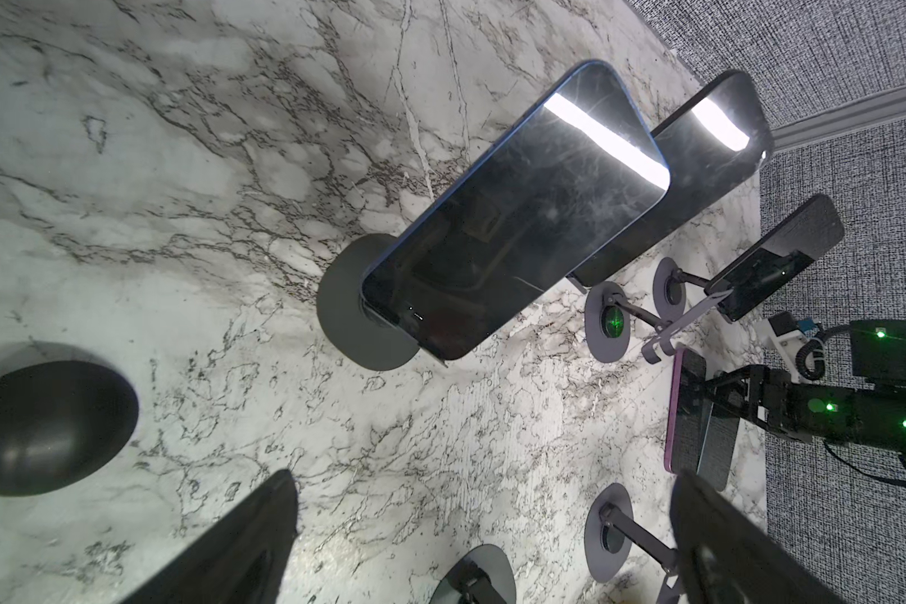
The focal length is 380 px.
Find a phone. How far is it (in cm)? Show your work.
Pixel: (572, 174)
Endpoints: (408, 333), (638, 112)
Span in the image = √((638 - 408)² + (333 - 112)²) = 319 px
Actual span ≈ 14.0 cm
Distance from the camera = focal length × actual span / span in the image = 380 × 14.0 / 319 = 16.7 cm
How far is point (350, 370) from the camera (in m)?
0.236
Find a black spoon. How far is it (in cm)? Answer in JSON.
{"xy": [48, 422], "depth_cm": 14.6}
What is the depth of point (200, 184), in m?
0.194
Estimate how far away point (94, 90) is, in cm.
17.2
